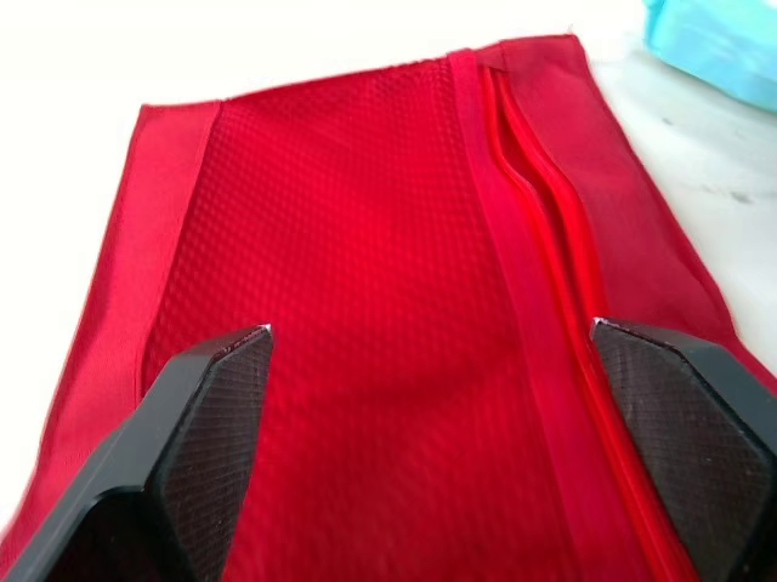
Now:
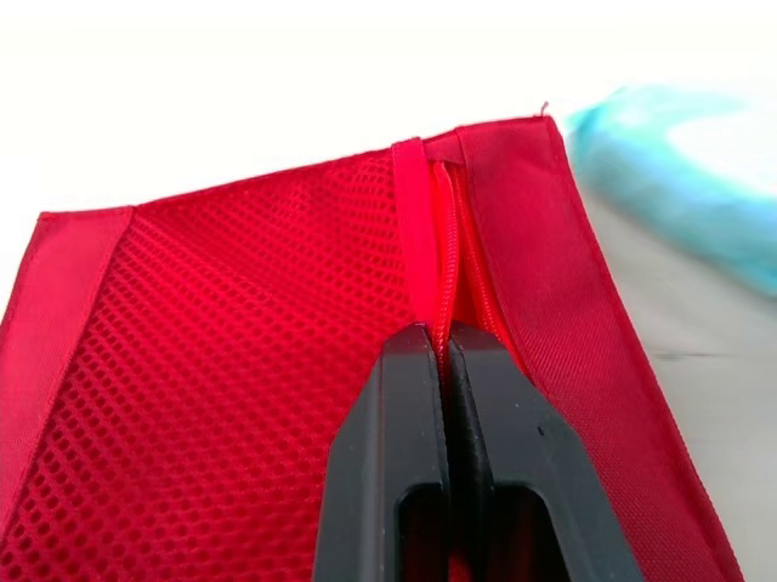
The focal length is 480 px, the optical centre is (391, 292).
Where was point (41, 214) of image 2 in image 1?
[142, 106]
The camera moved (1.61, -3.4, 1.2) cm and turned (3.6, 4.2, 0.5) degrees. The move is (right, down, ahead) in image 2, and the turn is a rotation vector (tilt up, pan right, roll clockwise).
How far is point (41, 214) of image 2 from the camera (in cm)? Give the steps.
In image 1: (142, 106)
Lens distortion: small
Without the rotation = (142, 106) rotated by (-3.6, -4.2, -0.5) degrees = (100, 135)
Parallax in y = 135 - 214 = -79 px
Pixels from centre = 135 - 292 = -157 px
Depth = (focal length · move down - pixels from centre · move ahead) / parallax = (480 · (-3.4) - (-157) · 1.2) / (-79) = (-1632 - (-188.4)) / (-79) = -1443.6 / (-79) = 18.3 cm
